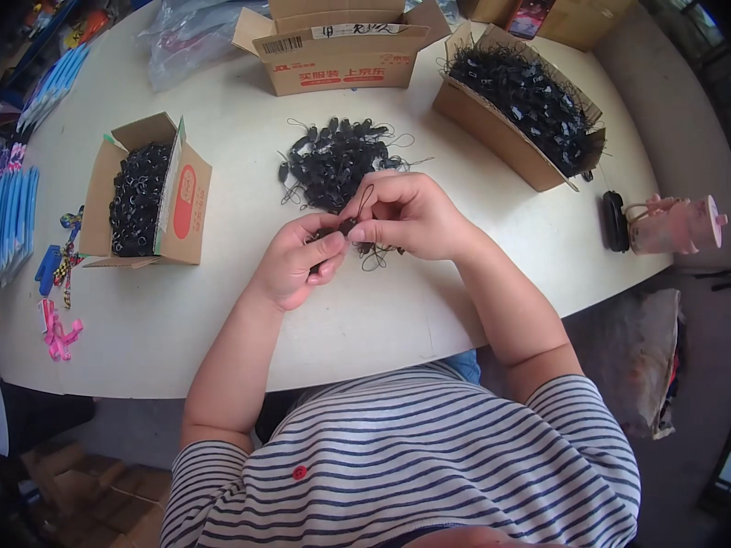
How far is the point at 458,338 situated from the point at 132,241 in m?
0.418

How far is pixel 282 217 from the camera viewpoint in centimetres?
34.7

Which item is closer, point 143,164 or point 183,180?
point 143,164

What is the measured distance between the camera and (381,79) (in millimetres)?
337

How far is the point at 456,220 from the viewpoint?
23.4 cm

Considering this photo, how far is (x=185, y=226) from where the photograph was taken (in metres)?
0.289

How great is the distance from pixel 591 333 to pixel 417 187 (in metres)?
0.629

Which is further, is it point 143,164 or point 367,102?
point 367,102

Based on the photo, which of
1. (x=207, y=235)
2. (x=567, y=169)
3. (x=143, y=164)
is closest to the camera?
(x=143, y=164)

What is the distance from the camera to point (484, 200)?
1.170 feet

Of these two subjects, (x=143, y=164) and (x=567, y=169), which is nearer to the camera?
(x=143, y=164)

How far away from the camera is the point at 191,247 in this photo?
0.311m

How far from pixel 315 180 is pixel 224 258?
0.159m

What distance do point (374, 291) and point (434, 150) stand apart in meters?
0.209

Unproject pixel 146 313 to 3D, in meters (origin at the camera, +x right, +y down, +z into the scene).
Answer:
(-0.332, 0.060, 0.329)

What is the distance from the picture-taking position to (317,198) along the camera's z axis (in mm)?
342

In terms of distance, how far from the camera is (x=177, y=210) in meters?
0.267

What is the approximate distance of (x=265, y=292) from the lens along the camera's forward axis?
26.1 centimetres

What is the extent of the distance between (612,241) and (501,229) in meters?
0.238

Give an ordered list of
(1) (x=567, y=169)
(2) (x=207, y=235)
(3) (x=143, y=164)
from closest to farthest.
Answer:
(3) (x=143, y=164), (1) (x=567, y=169), (2) (x=207, y=235)

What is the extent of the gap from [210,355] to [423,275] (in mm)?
274

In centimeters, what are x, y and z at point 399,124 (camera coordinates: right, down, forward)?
(4.8, -20.9, 35.3)

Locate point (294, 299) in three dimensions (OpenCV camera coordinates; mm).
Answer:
(-75, 27, 292)
